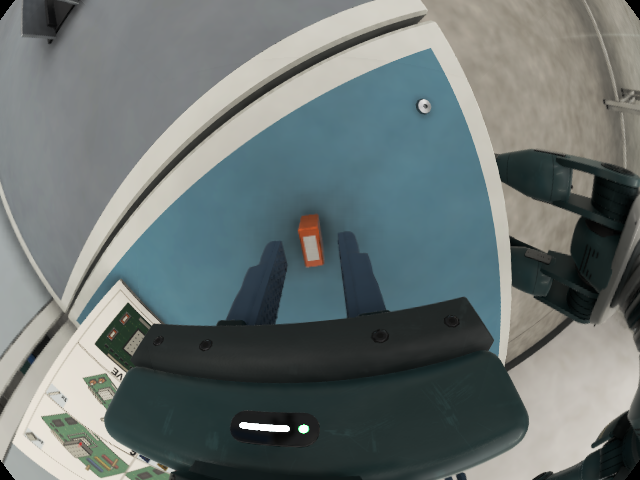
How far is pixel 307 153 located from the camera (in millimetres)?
151

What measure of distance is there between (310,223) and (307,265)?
0.029 metres

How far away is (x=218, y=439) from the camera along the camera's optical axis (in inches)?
1.30

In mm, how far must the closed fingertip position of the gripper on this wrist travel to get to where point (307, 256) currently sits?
6

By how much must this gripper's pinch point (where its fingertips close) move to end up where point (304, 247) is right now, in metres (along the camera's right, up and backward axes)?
(-0.005, 0.001, 0.000)

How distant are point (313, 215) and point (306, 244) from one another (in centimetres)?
2.6

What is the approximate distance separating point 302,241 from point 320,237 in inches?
0.56

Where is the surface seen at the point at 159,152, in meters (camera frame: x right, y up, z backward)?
(-0.127, 0.069, -0.146)

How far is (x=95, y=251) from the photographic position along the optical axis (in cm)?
18.6

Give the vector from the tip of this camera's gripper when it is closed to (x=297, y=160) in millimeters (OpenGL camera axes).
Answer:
(-10, 61, 0)

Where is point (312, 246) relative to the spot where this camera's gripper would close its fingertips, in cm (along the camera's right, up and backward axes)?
(0.1, 0.2, 0.0)

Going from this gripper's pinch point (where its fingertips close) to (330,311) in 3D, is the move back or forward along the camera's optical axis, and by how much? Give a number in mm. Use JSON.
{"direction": "forward", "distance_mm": 59}

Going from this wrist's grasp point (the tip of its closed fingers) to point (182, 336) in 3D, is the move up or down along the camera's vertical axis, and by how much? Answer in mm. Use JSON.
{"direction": "down", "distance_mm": 25}

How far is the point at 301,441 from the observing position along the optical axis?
0.108ft

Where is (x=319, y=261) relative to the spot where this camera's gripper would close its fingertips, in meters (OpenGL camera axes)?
(0.005, -0.008, -0.005)

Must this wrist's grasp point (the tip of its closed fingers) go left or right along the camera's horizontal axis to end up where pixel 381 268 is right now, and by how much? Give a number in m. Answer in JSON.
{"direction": "right", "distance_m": 0.057}

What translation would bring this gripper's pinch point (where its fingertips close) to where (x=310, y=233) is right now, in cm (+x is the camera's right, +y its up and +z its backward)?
(-0.1, 1.0, 0.4)

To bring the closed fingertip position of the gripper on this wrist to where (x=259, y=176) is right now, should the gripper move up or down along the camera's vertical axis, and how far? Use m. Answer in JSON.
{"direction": "up", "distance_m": 0.051}

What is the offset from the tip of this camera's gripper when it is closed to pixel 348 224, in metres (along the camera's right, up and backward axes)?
(0.027, 0.018, -0.021)

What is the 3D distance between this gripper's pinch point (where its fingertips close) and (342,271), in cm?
4.3
